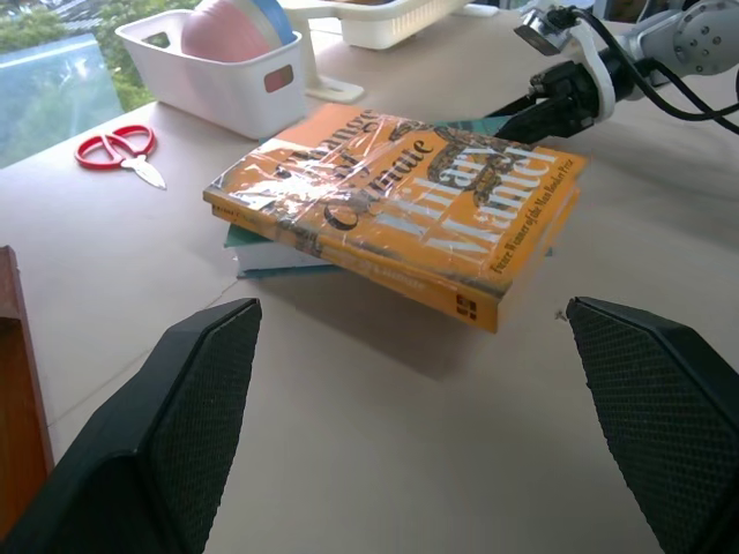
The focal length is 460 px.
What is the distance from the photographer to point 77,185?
437mm

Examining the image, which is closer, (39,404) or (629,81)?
(39,404)

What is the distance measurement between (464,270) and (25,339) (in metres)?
0.277

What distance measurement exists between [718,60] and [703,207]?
113mm

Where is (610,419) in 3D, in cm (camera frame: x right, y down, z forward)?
(4.6, 2.7, 8.6)

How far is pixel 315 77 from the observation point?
1.748ft

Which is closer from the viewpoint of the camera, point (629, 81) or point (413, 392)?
point (413, 392)

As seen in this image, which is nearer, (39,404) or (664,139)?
(39,404)

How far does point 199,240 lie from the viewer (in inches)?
13.51

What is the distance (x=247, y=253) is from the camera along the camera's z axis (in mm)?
309

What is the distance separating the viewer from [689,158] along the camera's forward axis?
35.7 cm

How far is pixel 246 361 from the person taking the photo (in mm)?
91

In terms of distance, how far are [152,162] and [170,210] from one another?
108mm

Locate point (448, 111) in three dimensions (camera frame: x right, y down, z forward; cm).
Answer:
(8.4, -17.7, 47.9)

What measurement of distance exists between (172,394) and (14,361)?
0.286 m

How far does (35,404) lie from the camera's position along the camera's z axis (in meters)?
0.254

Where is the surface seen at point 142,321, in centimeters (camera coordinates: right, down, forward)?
(-14.7, 2.8, 29.3)

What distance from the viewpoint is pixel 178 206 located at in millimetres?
384

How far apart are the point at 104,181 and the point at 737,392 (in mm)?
494

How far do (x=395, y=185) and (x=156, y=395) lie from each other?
9.76 inches

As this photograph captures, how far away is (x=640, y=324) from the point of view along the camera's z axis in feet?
0.258
